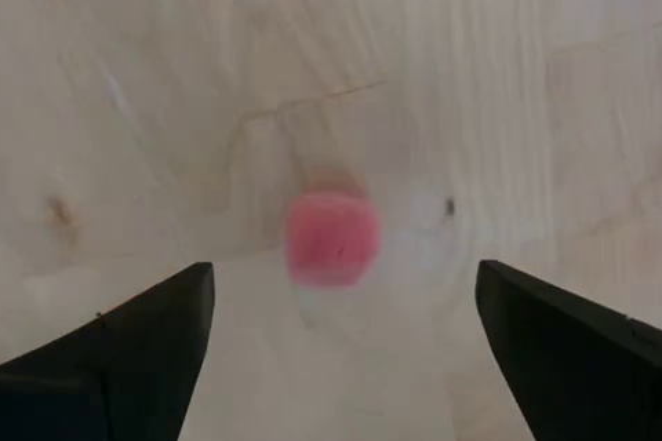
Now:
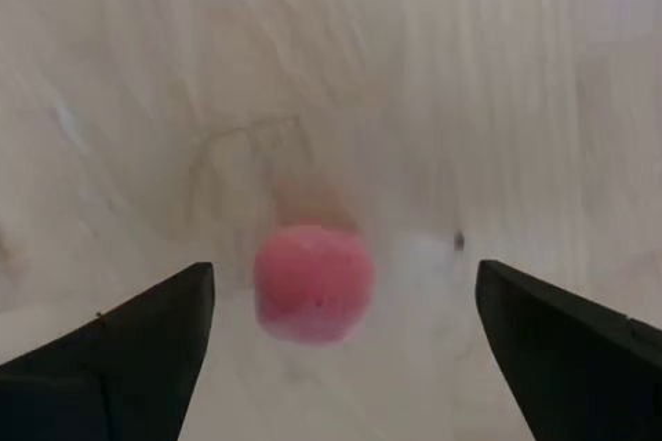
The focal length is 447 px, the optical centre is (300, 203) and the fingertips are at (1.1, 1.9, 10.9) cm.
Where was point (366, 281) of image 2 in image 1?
[373, 238]
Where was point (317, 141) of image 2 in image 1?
[334, 121]
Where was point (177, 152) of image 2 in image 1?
[217, 131]
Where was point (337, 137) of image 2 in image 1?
[350, 117]
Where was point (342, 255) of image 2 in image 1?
[353, 216]
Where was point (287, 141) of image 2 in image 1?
[309, 121]
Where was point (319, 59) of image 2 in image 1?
[337, 53]
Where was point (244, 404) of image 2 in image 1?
[268, 345]
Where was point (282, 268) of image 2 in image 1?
[305, 228]
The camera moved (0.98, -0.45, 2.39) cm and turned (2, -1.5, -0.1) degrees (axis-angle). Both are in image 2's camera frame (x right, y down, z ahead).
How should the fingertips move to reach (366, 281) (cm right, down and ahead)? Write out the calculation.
Same point in image 1: (373, 238)
Lens distortion: small
Corrected for the turn = (373, 238) rotated by (-2, 1.5, 0.1) degrees = (385, 254)
Shift in y = 254 - 281 = -27 px
Pixels from centre = 254 - 203 = 51 px
Depth = (focal length · move down - pixels from centre · move ahead) / shift = (447 · (-0.45) - 51 · 2.39) / (-27) = (-201.15 - 121.89) / (-27) = -323.04 / (-27) = 12.0 cm
Right of the camera = (x - centre x) · depth / focal length = (366 - 300) · 12.0 / 447 = 1.8 cm
Down from the camera = (y - centre y) · depth / focal length = (281 - 203) · 12.0 / 447 = 2.1 cm
From the fingertips = (right, down, depth) - fingertips = (1.8, 2.1, 12.0) - (1.1, 1.9, 10.9) = (0.7, 0.2, 1.1) cm
Between the fingers? maybe
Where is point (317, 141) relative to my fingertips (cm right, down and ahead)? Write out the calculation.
Same point in image 1: (334, 121)
Lens distortion: small
Corrected for the turn = (334, 121) rotated by (-2, 1.5, 0.1) degrees = (346, 137)
Shift in x = 346 - 317 = 29 px
Pixels from centre = 346 - 300 = 46 px
Depth = (focal length · move right - pixels from centre · move ahead) / shift = (447 · 0.98 - 46 · 2.39) / 29 = (438.06 - 109.94) / 29 = 328.12 / 29 = 11.3 cm
Right of the camera = (x - centre x) · depth / focal length = (317 - 300) · 11.3 / 447 = 0.4 cm
Down from the camera = (y - centre y) · depth / focal length = (141 - 203) · 11.3 / 447 = -1.6 cm
From the fingertips = (right, down, depth) - fingertips = (0.4, -1.6, 11.3) - (1.1, 1.9, 10.9) = (-0.7, -3.5, 0.4) cm
Between the fingers? no
